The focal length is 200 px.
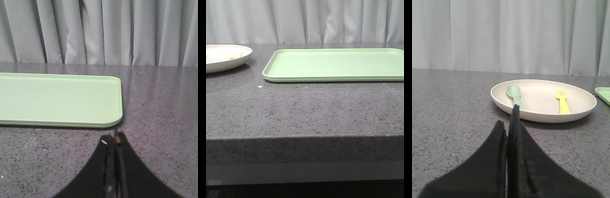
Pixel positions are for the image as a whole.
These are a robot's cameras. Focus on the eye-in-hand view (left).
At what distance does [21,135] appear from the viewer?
0.315m

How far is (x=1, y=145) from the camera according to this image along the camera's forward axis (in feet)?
0.954

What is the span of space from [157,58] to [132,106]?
1.298 feet

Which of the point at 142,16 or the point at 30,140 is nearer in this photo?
the point at 30,140

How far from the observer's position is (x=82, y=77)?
1.852 ft

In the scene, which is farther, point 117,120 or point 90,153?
point 117,120

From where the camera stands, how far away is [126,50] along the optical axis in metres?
0.720

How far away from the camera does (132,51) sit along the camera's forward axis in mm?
727

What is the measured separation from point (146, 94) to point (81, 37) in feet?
1.279

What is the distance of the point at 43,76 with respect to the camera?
0.572 meters

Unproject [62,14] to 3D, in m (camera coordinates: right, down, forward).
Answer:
(-0.128, -0.297, 0.721)

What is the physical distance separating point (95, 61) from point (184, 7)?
353 millimetres

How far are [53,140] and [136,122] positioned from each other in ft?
0.456

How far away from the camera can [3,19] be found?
0.731 meters

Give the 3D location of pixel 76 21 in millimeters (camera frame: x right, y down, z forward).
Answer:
(-79, -272, 719)

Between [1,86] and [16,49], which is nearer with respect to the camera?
[1,86]

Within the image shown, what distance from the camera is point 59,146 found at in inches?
11.34

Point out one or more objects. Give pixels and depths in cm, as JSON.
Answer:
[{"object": "light-green tray", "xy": [49, 99], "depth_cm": 43.5}]
